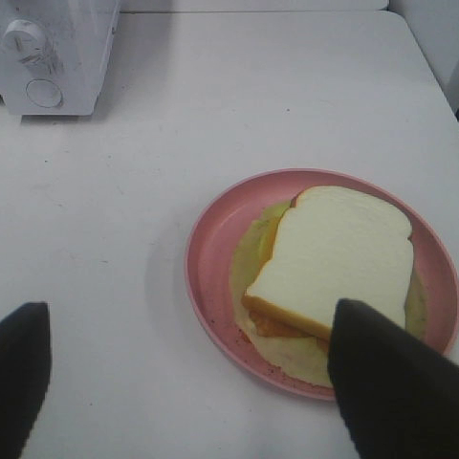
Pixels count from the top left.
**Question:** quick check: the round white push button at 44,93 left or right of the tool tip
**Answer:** left

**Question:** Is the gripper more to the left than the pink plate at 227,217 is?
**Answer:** Yes

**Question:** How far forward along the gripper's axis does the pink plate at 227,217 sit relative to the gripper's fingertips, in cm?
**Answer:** 29.8

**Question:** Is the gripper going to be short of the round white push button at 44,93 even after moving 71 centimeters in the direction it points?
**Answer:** No

